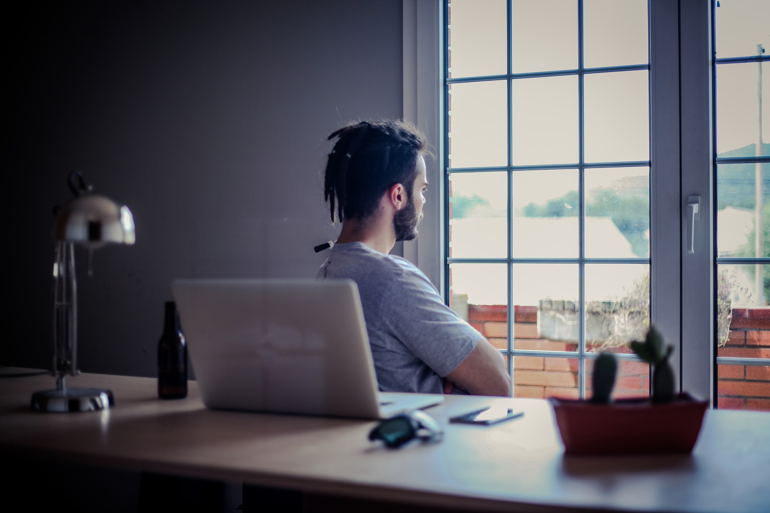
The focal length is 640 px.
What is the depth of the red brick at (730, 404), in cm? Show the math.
Edge pixels: (717, 403), (745, 404)
Actual size parallel to the image plane ≈ 10.2 cm
Apparent size = √((745 − 717)² + (404 − 403)²) = 28 px
Distance = focal length × actual size ÷ apparent size = 640 × 10.2 ÷ 28 = 233.1 cm
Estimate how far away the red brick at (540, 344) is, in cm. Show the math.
Edge pixels: (514, 343), (565, 345)
Actual size parallel to the image plane ≈ 20.7 cm
Apparent size = √((565 − 514)² + (345 − 343)²) = 51 px
Distance = focal length × actual size ÷ apparent size = 640 × 20.7 ÷ 51 = 259.8 cm
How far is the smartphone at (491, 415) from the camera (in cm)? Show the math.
Edge pixels: (452, 416), (522, 416)
Actual size parallel to the image plane ≈ 13.1 cm
Apparent size = 522 − 452 = 70 px
Distance = focal length × actual size ÷ apparent size = 640 × 13.1 ÷ 70 = 119.8 cm
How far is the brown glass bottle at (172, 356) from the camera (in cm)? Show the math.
Edge pixels: (172, 301), (172, 399)
Actual size parallel to the image plane ≈ 22.5 cm
Apparent size = 399 − 301 = 98 px
Distance = focal length × actual size ÷ apparent size = 640 × 22.5 ÷ 98 = 146.9 cm
